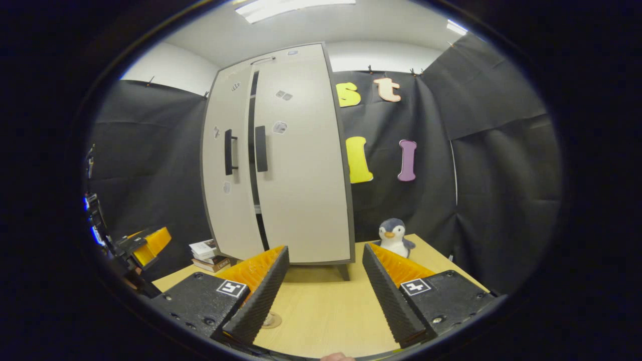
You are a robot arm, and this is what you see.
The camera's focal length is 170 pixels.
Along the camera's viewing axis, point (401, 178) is 36.0 inches out.
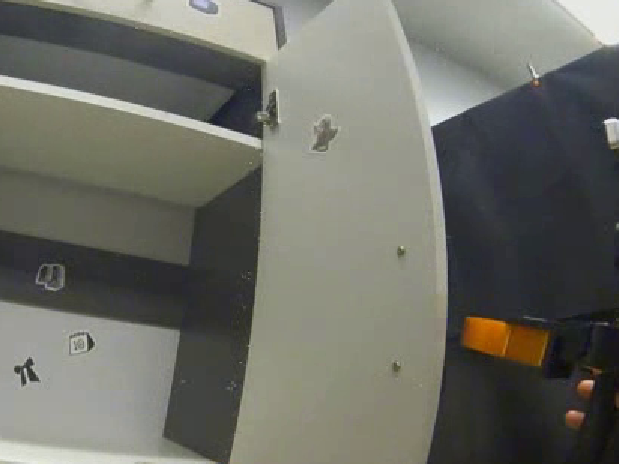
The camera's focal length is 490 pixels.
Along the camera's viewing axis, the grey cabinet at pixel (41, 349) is 23.3 inches out.
